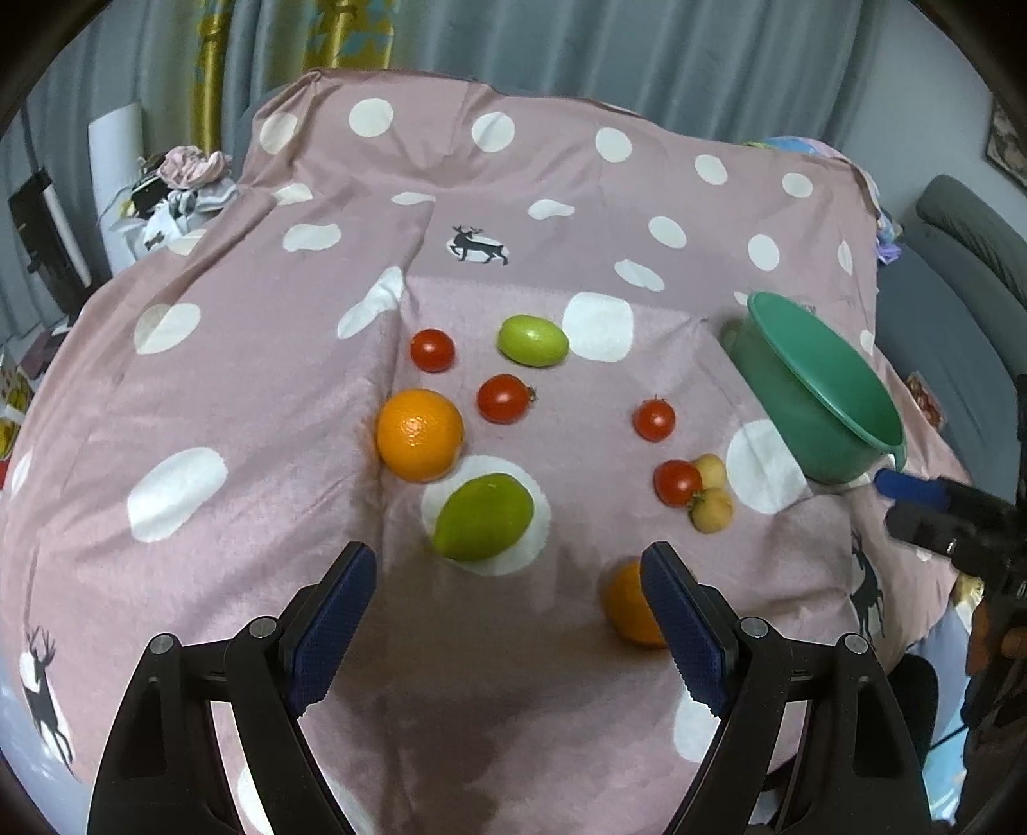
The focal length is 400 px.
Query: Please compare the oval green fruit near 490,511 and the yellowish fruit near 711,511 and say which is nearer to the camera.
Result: The oval green fruit is closer.
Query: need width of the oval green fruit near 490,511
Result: I'd put it at 0.033 m.
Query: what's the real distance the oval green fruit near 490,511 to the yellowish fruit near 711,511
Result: It comes to 0.129 m.
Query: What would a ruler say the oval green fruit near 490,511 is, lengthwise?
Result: I'd put the oval green fruit near 490,511 at 0.048 m.
